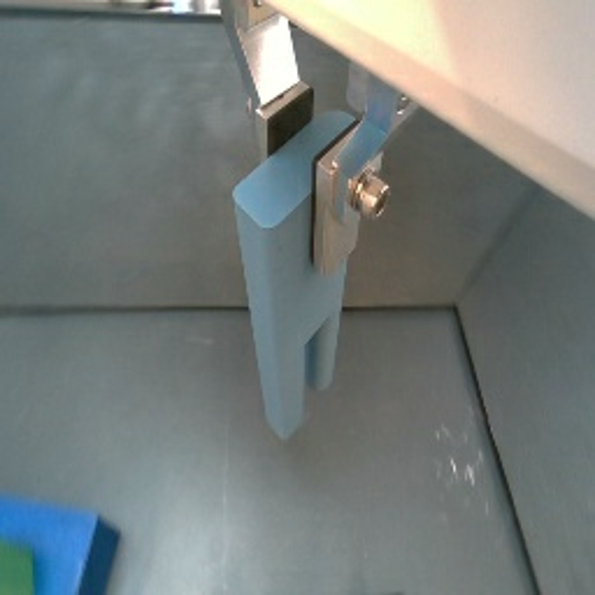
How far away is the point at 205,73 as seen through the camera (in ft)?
1.12

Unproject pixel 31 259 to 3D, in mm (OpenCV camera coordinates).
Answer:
(-262, -29, 362)

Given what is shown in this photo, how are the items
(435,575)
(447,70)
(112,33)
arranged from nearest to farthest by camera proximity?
(447,70) < (435,575) < (112,33)

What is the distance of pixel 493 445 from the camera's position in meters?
0.34

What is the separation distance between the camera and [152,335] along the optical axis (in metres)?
0.37

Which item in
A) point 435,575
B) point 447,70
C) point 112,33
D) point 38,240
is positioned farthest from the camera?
point 38,240

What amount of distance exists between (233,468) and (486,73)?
306 mm

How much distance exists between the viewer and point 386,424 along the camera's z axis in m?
0.35

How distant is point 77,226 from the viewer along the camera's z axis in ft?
1.18

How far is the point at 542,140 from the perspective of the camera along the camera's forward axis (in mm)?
63

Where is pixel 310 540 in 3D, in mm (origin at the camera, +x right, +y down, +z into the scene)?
(16, 151, 300)

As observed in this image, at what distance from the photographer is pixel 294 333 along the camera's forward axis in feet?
0.59

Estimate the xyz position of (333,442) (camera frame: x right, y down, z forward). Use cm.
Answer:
(4.0, 10.1, 33.7)

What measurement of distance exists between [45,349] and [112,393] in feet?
0.27

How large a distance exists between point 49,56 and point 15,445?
0.872 ft

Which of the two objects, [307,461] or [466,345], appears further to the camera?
[466,345]

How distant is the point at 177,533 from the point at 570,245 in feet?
1.34

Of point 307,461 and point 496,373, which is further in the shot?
point 496,373

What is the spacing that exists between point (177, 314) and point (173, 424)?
0.299 feet

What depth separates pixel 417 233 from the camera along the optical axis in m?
0.38

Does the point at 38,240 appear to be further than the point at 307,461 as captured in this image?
Yes

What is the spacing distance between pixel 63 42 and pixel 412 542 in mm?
455

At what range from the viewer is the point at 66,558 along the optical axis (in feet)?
0.79
